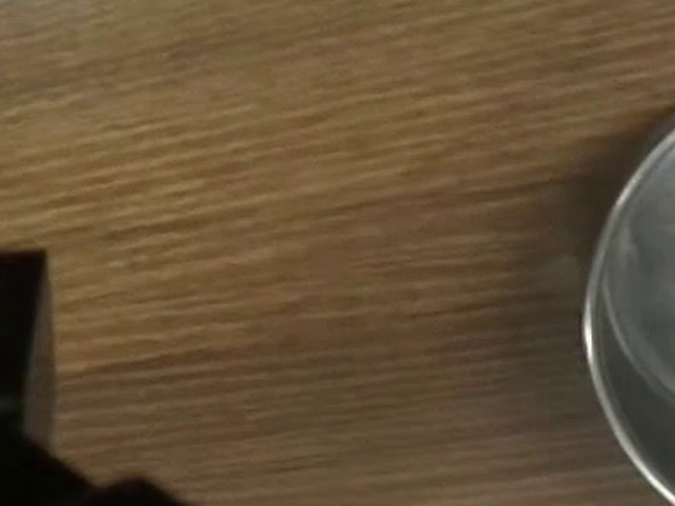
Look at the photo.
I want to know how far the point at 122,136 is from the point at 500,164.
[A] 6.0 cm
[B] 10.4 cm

B

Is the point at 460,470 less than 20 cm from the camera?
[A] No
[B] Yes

A

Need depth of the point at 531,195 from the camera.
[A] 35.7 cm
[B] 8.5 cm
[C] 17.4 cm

A

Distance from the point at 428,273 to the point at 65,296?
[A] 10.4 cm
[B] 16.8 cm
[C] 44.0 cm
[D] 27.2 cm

A

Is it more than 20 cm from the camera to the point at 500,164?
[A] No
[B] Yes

B

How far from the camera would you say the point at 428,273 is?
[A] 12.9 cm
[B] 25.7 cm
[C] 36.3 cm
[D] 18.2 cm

C

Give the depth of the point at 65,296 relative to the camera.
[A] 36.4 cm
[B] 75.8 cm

A

